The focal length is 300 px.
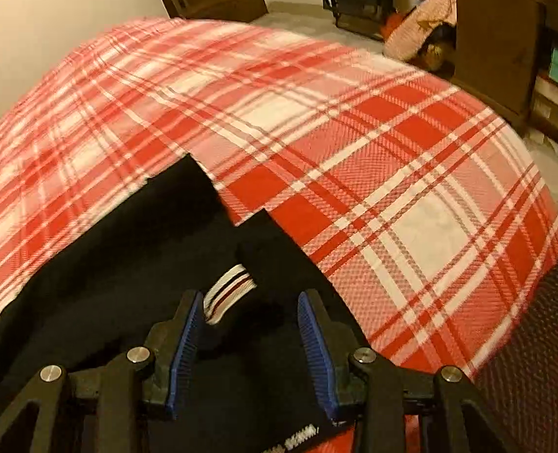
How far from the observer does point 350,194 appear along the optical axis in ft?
0.659

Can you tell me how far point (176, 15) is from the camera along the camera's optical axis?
169.7 centimetres

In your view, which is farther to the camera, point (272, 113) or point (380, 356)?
point (272, 113)

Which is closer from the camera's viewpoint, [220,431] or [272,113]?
[220,431]

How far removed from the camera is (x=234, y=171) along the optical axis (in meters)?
0.232

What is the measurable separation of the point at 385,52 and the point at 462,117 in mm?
1390

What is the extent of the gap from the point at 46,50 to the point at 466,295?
2430mm

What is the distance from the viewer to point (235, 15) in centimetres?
197.0

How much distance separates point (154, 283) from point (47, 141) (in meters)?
0.437

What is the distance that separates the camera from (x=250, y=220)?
0.665 feet

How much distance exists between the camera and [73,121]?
1.361 feet

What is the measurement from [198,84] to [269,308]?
306 mm

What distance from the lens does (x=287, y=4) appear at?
2.069 meters

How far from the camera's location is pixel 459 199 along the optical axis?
18.7 cm

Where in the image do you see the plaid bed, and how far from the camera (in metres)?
[392,157], 0.210 metres

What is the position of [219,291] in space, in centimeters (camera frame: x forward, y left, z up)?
(17.8, 3.6, -4.0)

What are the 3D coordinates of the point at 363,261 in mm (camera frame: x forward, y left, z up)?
(178, -51, -21)
